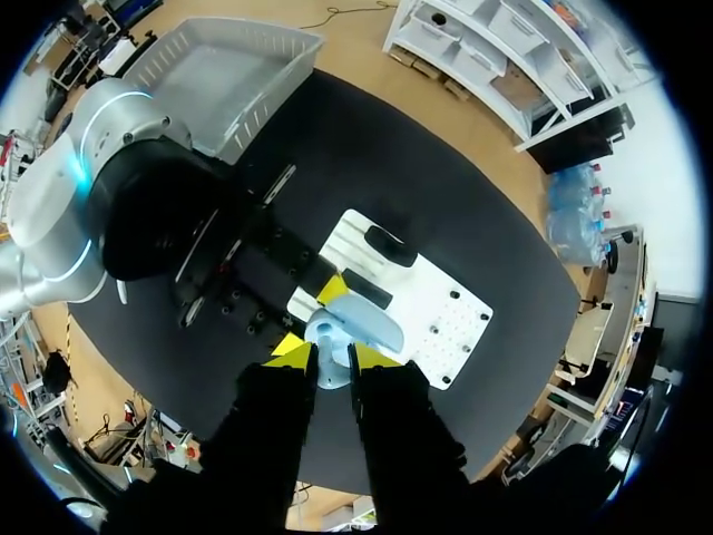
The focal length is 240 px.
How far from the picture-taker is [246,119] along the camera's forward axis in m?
0.23

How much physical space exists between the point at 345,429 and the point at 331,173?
1.305 feet

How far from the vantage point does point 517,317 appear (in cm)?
35.1

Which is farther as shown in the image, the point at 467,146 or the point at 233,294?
the point at 467,146

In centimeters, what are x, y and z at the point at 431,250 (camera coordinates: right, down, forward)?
(12.9, -1.4, 32.5)

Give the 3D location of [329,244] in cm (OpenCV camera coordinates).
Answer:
(-1.7, -2.0, 29.8)

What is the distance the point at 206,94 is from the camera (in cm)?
27.7

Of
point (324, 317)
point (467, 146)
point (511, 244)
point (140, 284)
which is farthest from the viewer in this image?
point (467, 146)

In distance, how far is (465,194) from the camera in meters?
0.33

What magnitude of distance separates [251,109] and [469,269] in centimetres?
37.8

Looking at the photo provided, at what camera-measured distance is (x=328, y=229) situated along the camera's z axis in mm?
306

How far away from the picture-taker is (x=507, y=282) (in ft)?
1.13

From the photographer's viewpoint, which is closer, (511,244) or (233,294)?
(233,294)

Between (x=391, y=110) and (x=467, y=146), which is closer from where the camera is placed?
(x=391, y=110)

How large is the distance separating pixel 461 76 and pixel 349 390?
1.63 m

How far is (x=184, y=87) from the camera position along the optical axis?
10.55 inches

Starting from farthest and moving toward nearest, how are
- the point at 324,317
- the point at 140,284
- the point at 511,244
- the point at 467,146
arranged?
1. the point at 467,146
2. the point at 511,244
3. the point at 140,284
4. the point at 324,317

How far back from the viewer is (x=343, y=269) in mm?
301

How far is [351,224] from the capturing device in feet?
0.99

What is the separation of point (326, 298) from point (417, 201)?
249 mm

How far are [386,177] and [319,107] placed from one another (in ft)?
0.49

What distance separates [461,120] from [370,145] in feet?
4.22

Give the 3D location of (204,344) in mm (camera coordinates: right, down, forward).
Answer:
(-200, 123, 284)
